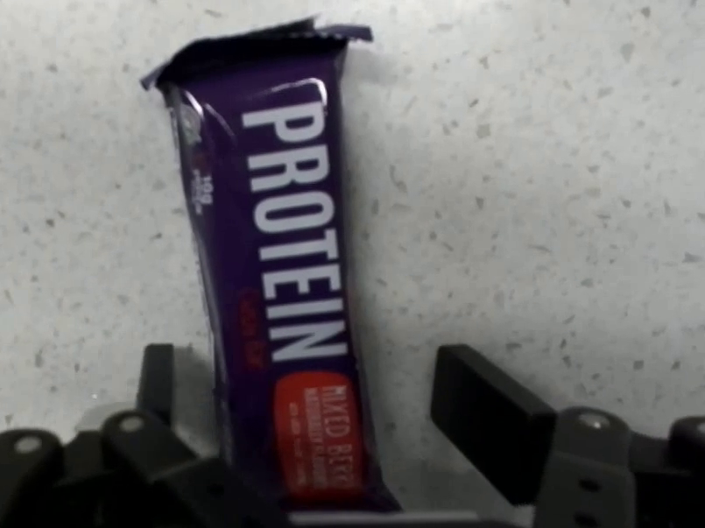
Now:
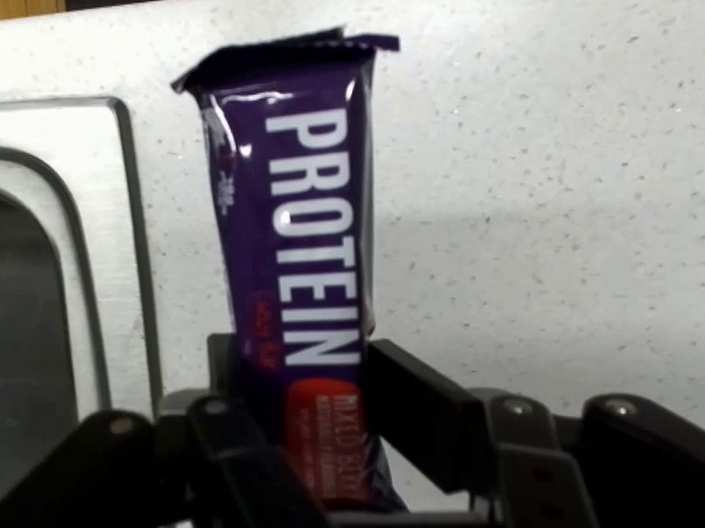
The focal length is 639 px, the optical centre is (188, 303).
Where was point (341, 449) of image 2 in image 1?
moved
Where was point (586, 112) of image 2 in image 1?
out of view
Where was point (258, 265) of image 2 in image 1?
moved
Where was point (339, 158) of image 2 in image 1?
moved
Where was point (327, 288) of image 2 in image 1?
moved
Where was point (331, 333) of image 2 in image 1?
moved
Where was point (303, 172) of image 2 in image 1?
moved
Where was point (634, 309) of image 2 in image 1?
[555, 278]
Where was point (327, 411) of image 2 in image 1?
moved
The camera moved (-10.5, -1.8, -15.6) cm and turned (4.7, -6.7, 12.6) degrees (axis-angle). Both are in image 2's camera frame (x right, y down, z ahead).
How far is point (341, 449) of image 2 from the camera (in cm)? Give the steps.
In image 1: it moved, so can't triangulate
Depth by eye ~ 14.5 cm
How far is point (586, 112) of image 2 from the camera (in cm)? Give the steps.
In image 1: out of view, so can't triangulate
Depth by eye ~ 29.0 cm
